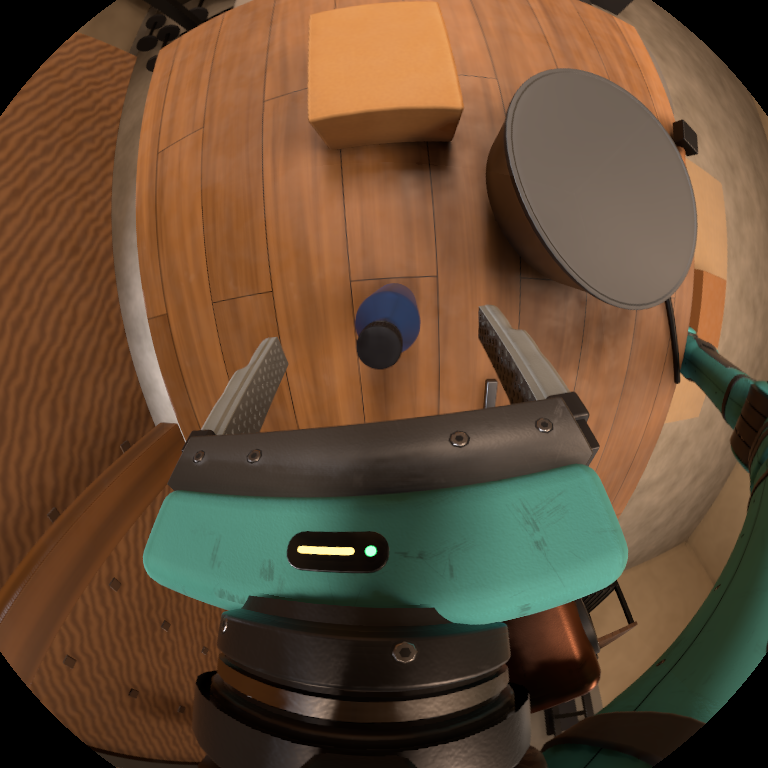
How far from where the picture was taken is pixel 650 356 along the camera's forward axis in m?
0.36

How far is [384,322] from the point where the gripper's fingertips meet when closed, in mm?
36

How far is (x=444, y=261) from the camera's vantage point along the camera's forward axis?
0.35m

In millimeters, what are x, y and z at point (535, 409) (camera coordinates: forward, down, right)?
(62, 6, 37)

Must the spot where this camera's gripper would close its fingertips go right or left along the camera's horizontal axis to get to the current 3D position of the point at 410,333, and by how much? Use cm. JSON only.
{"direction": "right", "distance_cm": 2.6}

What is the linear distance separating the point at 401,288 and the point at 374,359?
0.15 meters

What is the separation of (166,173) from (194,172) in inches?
3.13

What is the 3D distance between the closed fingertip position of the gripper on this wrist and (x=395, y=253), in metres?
0.25

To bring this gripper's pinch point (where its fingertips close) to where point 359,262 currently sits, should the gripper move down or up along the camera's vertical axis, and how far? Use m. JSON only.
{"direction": "up", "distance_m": 0.139}

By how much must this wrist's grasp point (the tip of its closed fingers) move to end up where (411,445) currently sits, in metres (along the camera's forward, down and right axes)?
(-0.089, 0.040, 0.010)

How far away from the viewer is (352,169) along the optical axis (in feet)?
1.00

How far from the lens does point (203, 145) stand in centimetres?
28.1

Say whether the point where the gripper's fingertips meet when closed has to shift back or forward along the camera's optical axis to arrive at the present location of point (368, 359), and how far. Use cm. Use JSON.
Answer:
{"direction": "forward", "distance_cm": 3.2}

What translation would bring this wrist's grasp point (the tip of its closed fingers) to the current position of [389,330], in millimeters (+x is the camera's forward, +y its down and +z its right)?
(23, -7, 7)

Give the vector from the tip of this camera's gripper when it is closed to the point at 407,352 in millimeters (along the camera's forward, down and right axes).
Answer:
(255, -19, 38)

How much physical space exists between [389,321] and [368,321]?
0.076 feet

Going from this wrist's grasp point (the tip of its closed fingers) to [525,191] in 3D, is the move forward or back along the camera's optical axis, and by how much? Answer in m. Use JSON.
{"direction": "forward", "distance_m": 0.048}

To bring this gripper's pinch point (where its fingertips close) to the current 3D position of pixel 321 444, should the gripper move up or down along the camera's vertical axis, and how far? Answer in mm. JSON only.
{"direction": "down", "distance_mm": 41}

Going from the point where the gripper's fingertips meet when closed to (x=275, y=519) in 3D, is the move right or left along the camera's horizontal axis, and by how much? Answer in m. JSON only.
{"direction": "left", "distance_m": 0.018}

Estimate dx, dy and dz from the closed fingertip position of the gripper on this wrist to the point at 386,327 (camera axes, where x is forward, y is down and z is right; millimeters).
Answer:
(22, -9, 5)
